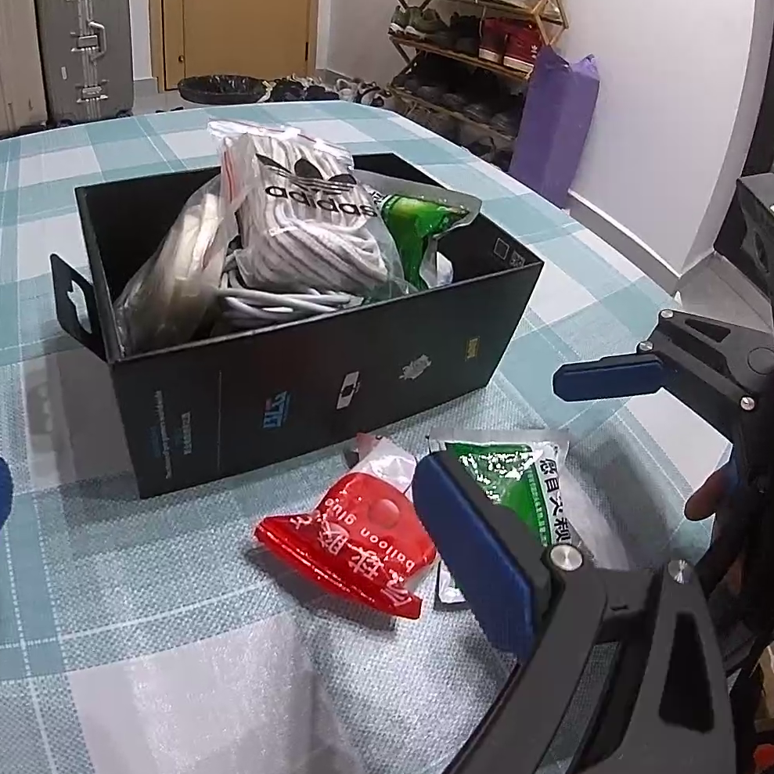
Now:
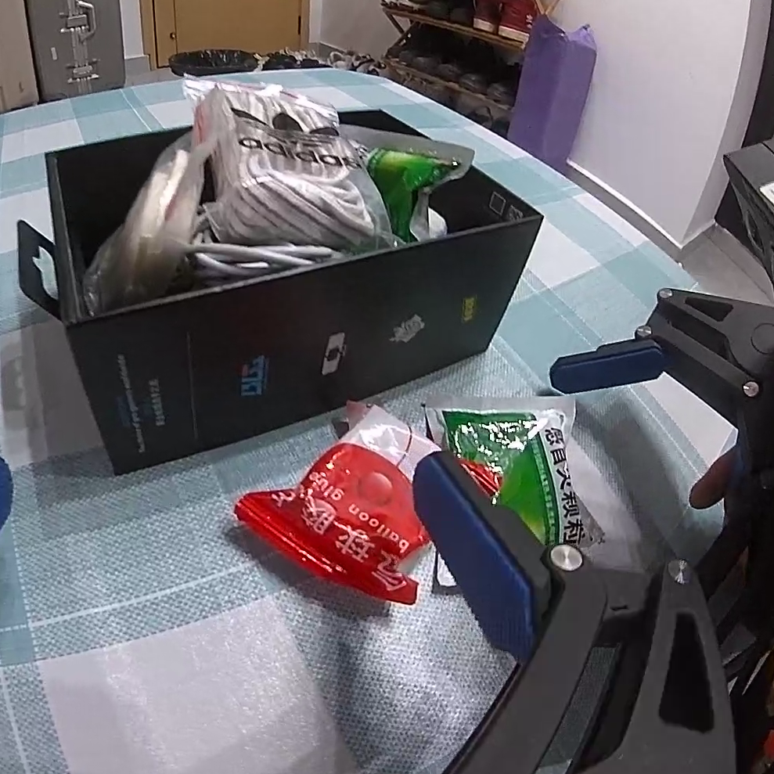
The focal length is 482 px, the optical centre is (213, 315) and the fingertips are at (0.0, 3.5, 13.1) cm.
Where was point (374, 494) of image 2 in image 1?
[383, 519]
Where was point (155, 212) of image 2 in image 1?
[189, 256]
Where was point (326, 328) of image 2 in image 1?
[343, 367]
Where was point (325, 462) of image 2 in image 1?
[339, 490]
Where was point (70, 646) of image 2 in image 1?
[98, 658]
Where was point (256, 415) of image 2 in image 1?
[274, 445]
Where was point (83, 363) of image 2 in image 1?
[122, 398]
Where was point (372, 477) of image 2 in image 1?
[382, 503]
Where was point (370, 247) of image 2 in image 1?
[384, 293]
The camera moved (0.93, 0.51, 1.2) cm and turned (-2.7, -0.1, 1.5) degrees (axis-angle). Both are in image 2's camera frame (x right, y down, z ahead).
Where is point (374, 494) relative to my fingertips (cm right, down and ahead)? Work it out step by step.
In image 1: (383, 519)
Lens distortion: too large to triangulate
Estimated depth ≈ 12.9 cm
Right of the camera ≈ 4.7 cm
Down from the camera ≈ 5.3 cm
From the fingertips = (right, down, depth) - fingertips = (4.7, 5.3, 12.9) - (0.0, 3.5, 13.1) = (4.7, 1.8, -0.2) cm
Would the fingertips close on that exact spot? maybe
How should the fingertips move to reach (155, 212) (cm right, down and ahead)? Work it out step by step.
In image 1: (189, 256)
Lens distortion: small
Corrected for the turn = (189, 256) rotated by (2.7, 0.1, -1.5) degrees = (188, 233)
Disparity in x = 188 - 155 = 33 px
Pixels from centre = 188 - 213 = -25 px
Depth = (focal length * move right - pixels from centre * move ahead) / disparity = (482 * 0.93 - (-25) * 1.2) / 33 = (448.26 - (-30)) / 33 = 478.26 / 33 = 14.5 cm
Right of the camera = (x - centre x) * depth / focal length = (155 - 213) * 14.5 / 482 = -1.7 cm
Down from the camera = (y - centre y) * depth / focal length = (212 - 315) * 14.5 / 482 = -3.1 cm
From the fingertips = (right, down, depth) - fingertips = (-1.7, -3.1, 14.5) - (0.0, 3.5, 13.1) = (-1.7, -6.6, 1.4) cm
Would the fingertips close on that exact spot? no
